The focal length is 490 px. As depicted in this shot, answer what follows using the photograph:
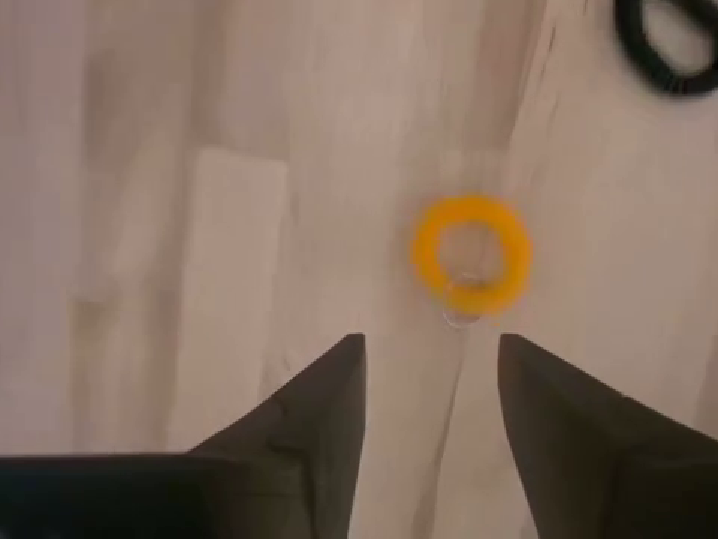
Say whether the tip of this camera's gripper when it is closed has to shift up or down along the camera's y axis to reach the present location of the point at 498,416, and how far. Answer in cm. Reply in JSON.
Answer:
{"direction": "down", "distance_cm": 5.1}

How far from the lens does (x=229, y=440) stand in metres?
0.062

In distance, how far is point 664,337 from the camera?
0.212 m

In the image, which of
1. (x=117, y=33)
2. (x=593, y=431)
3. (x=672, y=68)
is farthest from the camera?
(x=117, y=33)

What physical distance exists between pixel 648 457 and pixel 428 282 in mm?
162

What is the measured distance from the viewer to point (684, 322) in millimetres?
210

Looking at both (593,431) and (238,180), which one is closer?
(593,431)

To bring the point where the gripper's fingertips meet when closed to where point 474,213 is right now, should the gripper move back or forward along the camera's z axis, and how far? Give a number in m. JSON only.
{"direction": "forward", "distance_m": 0.102}

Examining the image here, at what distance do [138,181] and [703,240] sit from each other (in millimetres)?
252

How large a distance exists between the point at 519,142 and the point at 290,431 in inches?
6.98

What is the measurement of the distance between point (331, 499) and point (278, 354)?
0.545 ft

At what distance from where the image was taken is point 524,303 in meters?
0.216

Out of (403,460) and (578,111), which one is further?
(403,460)

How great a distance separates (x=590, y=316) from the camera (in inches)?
8.42

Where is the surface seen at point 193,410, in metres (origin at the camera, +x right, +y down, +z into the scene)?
(-0.080, 0.069, 0.240)

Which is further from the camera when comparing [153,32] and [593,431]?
[153,32]

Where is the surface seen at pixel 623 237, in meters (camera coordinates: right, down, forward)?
(0.117, -0.014, 0.206)

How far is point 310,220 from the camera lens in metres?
0.218

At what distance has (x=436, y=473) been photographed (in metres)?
0.235

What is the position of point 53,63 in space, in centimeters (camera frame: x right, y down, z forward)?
(-13.1, -8.8, 21.6)

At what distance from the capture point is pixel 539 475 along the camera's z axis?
0.269 feet

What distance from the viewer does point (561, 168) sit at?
0.204m

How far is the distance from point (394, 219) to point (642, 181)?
0.357ft

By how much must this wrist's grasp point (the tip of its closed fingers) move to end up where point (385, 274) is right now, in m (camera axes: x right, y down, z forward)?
(-0.006, -0.017, 0.111)

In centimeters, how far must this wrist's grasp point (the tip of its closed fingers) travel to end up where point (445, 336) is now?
11.6

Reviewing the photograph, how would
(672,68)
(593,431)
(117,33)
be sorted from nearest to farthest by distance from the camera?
1. (593,431)
2. (672,68)
3. (117,33)

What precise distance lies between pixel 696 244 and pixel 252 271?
0.199 m
